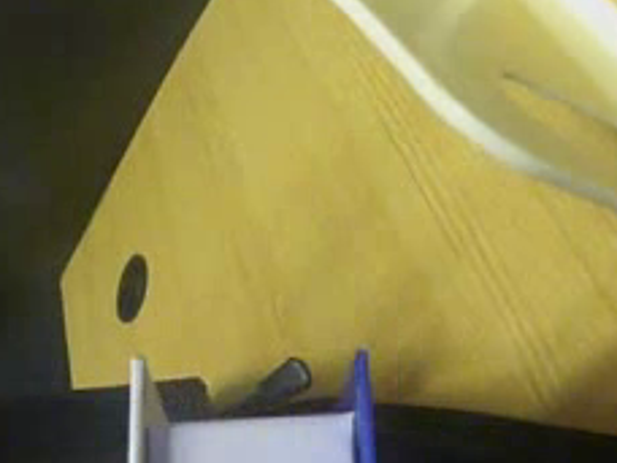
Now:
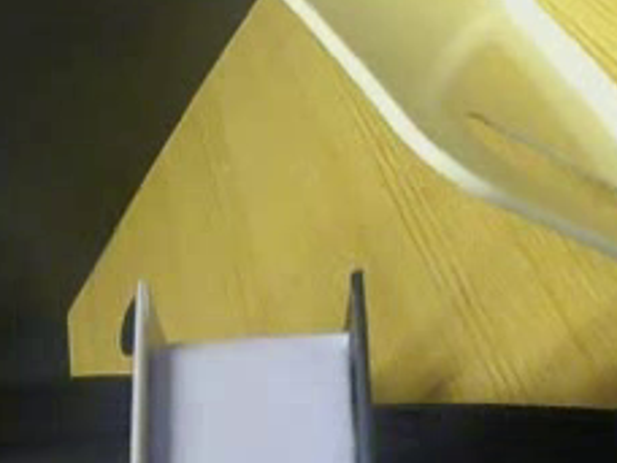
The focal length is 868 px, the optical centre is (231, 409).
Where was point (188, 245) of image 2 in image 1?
[181, 201]
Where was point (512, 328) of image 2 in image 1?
[538, 290]
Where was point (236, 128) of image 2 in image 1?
[226, 82]
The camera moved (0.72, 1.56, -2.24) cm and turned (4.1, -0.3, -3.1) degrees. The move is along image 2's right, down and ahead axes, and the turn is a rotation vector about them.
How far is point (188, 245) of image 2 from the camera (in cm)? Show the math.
Same point in image 1: (181, 201)
Lens distortion: too large to triangulate
Depth by eye ≈ 61.8 cm
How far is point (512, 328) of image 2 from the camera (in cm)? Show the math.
Same point in image 1: (538, 290)
Lens distortion: too large to triangulate
Depth by eye ≈ 32.1 cm
